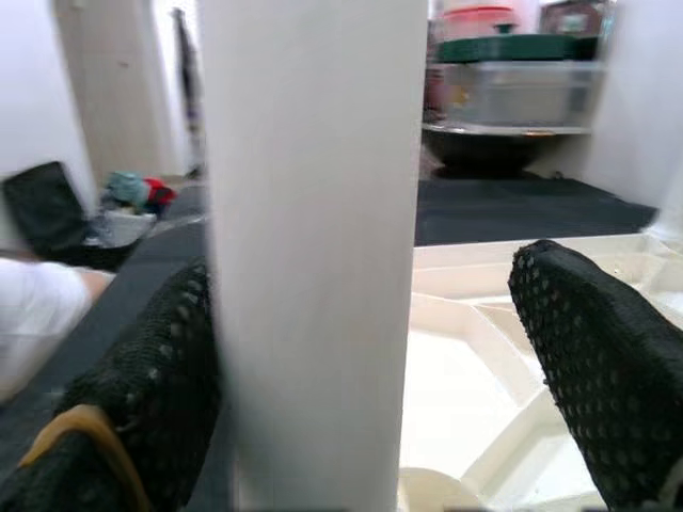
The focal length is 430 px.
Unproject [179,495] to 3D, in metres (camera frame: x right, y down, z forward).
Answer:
(-0.025, 0.038, 0.066)

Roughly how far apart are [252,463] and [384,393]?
0.026 m

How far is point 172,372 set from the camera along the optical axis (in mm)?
64

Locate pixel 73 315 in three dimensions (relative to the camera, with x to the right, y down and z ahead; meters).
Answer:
(-0.499, 0.122, 0.790)

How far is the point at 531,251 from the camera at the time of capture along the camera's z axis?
9.1 cm

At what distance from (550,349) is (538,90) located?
0.975 m

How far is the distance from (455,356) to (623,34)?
84.9 centimetres

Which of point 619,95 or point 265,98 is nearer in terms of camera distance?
point 265,98

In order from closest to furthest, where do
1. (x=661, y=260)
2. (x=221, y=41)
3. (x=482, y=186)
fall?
(x=221, y=41) → (x=661, y=260) → (x=482, y=186)

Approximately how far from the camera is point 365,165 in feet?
0.212

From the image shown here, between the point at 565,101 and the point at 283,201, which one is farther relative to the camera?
the point at 565,101

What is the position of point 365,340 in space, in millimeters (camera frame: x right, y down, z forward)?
(4, 15, 71)

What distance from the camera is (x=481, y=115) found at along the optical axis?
938 millimetres

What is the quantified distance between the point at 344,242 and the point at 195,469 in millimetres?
44

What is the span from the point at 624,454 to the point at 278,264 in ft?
0.193

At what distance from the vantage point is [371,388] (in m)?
0.074

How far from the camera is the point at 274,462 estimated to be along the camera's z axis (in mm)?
74

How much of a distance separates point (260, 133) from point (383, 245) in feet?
0.085

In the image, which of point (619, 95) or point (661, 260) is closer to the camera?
point (661, 260)

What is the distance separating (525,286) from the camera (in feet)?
0.299

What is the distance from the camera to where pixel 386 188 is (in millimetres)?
67

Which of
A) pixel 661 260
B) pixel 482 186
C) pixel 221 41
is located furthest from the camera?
pixel 482 186

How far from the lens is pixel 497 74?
0.890m
